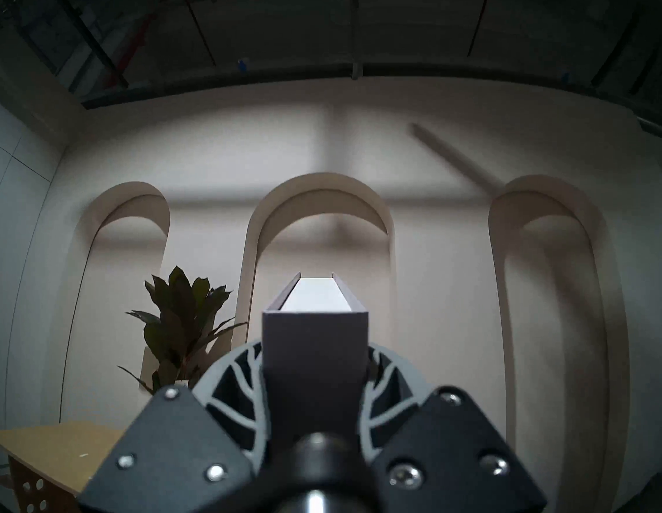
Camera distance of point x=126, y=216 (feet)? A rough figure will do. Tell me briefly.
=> Maybe 6 feet.
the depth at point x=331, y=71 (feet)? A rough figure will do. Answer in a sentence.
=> Its depth is about 6 feet.
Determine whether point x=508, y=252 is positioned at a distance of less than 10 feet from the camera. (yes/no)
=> yes
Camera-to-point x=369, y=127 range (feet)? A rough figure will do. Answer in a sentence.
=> I'd estimate 6 feet.
